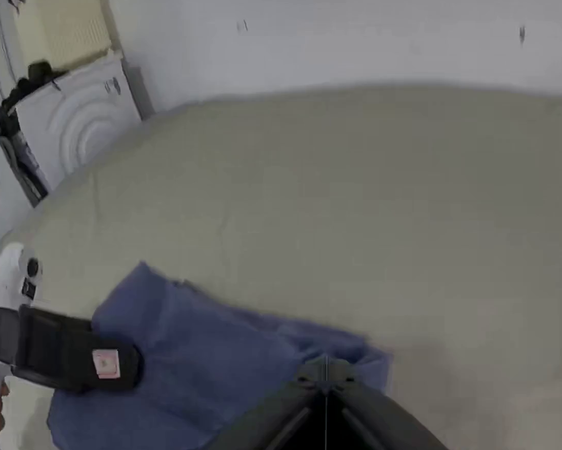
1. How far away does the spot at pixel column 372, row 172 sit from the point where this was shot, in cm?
39.6cm
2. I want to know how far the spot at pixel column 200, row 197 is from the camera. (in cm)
45.6cm
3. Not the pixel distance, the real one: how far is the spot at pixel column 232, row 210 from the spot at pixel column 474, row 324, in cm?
32.3cm
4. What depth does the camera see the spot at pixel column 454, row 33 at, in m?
0.670m
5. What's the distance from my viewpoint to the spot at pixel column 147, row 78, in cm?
123.8cm
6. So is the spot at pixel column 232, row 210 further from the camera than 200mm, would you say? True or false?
true
